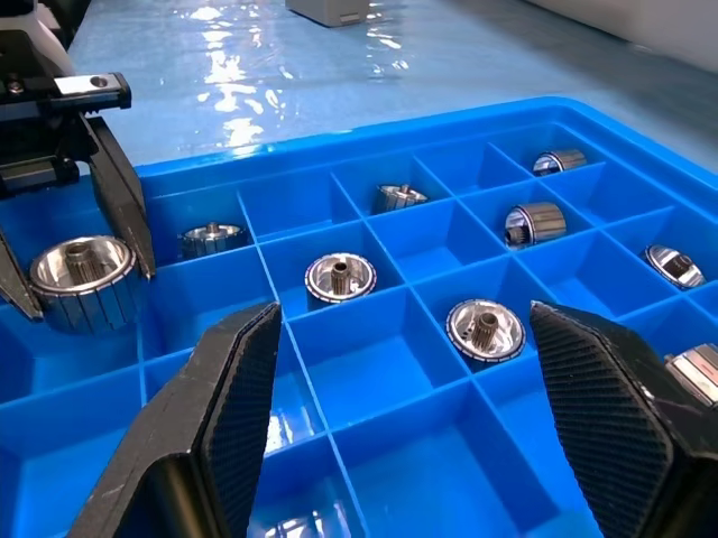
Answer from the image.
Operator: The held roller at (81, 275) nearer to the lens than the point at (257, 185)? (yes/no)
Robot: yes
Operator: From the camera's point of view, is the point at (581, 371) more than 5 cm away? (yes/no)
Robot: yes
